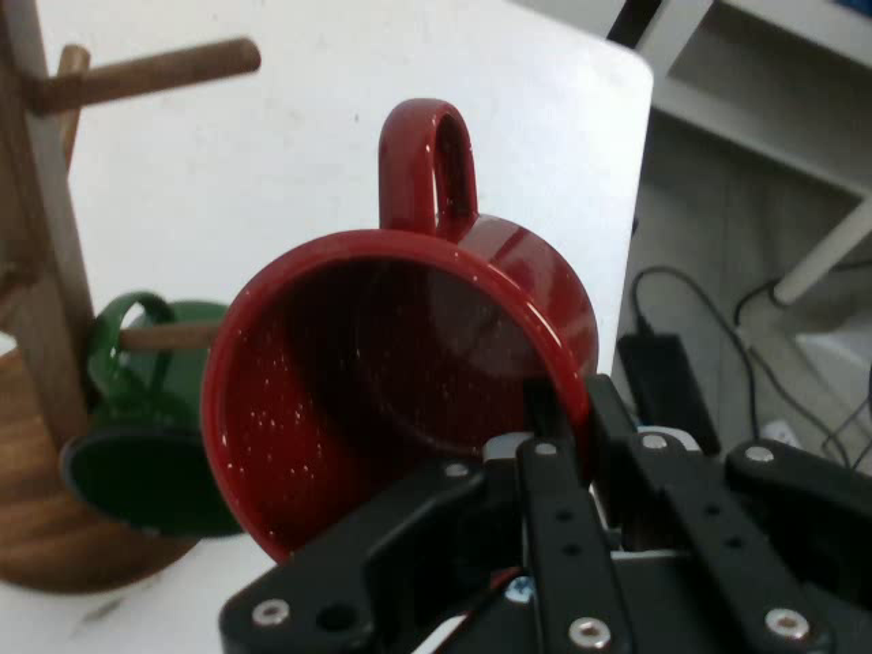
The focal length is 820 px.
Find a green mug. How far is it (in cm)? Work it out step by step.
Location: (141, 466)
Endpoints: (137, 292), (152, 532)
Apparent size = √((152 − 137)² + (532 − 292)²) = 240 px
Actual size ≈ 10.6 cm
Distance from the camera = focal length × actual size ÷ apparent size = 820 × 10.6 ÷ 240 = 36.2 cm
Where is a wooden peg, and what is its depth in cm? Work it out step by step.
Location: (198, 64)
Endpoints: (29, 99), (259, 53)
Apparent size = √((259 − 29)² + (99 − 53)²) = 235 px
Actual size ≈ 6.1 cm
Distance from the camera = focal length × actual size ÷ apparent size = 820 × 6.1 ÷ 235 = 21.3 cm
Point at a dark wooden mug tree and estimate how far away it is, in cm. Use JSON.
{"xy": [59, 545], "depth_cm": 38.4}
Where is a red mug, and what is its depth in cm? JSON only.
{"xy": [379, 350], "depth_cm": 25.0}
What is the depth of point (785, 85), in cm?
147.0
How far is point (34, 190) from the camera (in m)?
0.231
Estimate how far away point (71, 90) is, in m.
0.214
